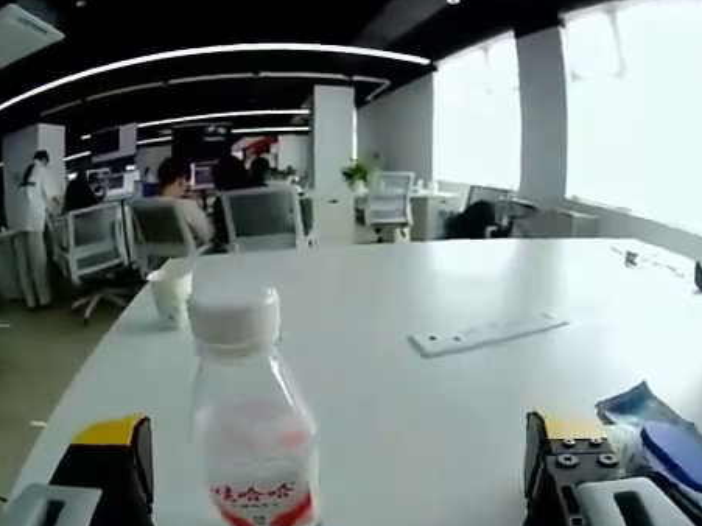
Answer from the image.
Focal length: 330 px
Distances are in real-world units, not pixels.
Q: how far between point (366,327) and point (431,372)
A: about 13.4 centimeters
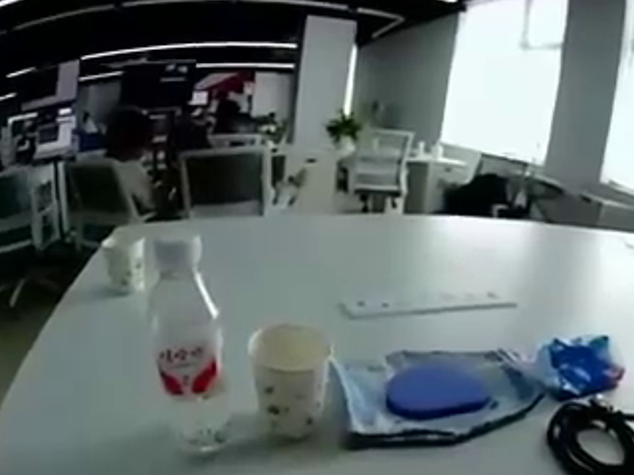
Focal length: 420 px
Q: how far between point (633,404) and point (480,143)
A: about 388.5 centimeters
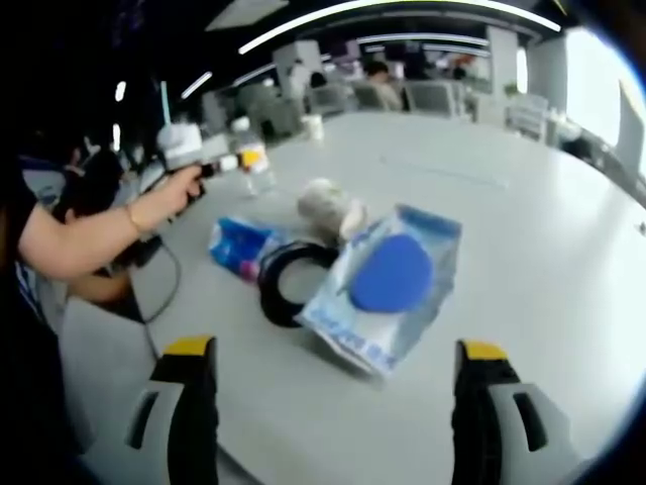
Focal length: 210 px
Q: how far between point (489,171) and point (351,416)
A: about 52.0 centimeters
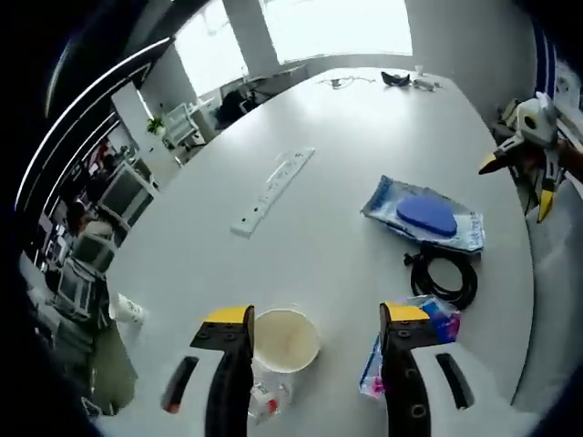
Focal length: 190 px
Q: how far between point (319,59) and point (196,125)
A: about 215.4 centimeters
